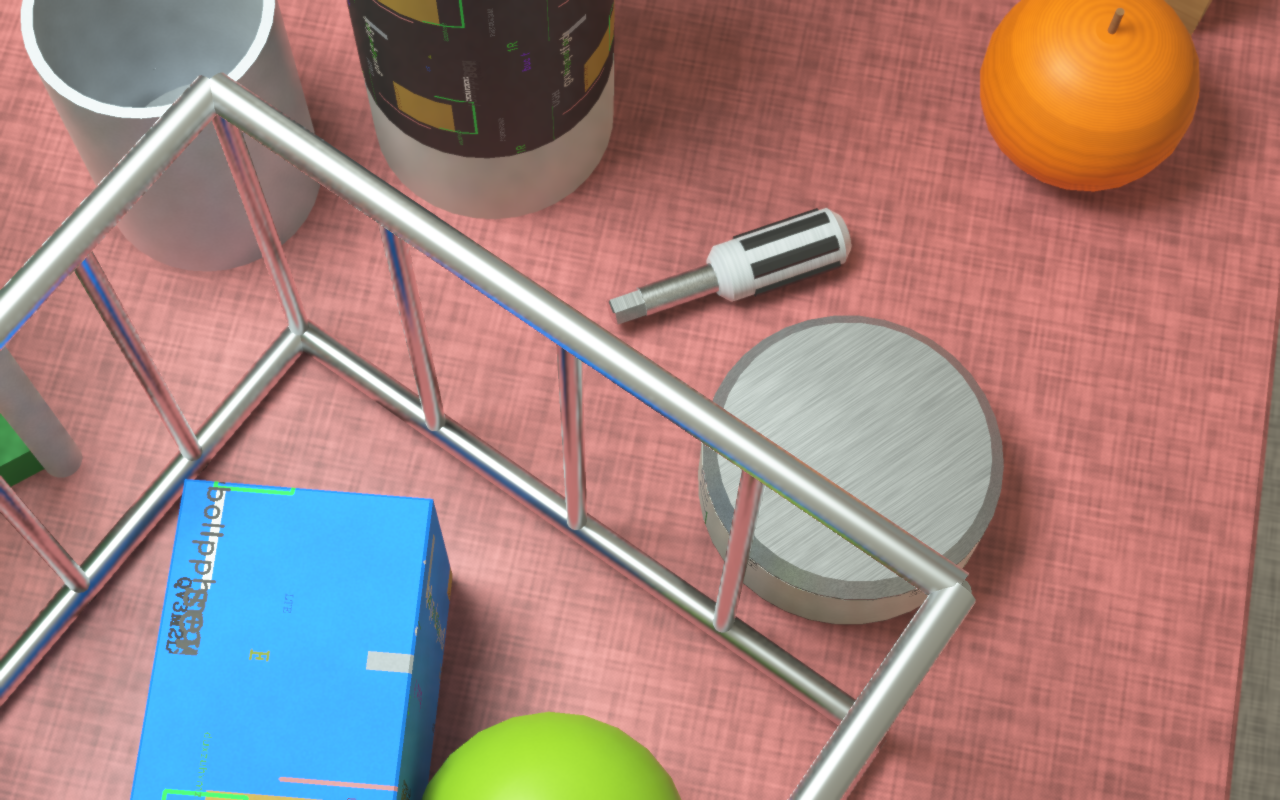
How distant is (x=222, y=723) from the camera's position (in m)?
0.490

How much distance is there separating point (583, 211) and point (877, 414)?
0.122m

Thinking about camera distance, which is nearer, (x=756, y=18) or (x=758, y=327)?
(x=758, y=327)

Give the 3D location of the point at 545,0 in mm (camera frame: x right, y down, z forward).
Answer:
(-24, -103, 515)

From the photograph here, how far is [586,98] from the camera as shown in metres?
0.580

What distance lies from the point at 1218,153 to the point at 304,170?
315 millimetres

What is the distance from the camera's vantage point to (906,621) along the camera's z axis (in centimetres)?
57.6

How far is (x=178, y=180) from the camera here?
21.92 inches

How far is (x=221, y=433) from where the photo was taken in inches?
22.97

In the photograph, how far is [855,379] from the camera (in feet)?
1.853

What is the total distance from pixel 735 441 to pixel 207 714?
0.156 meters

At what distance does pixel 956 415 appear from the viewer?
0.561m

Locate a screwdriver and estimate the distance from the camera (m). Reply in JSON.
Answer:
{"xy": [747, 265], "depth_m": 0.596}

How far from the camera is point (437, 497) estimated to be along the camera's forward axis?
587mm

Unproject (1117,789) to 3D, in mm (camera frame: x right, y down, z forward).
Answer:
(134, 109, 559)

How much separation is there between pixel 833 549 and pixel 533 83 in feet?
0.500

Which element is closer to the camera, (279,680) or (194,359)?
(279,680)

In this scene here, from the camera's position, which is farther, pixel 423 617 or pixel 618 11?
pixel 618 11
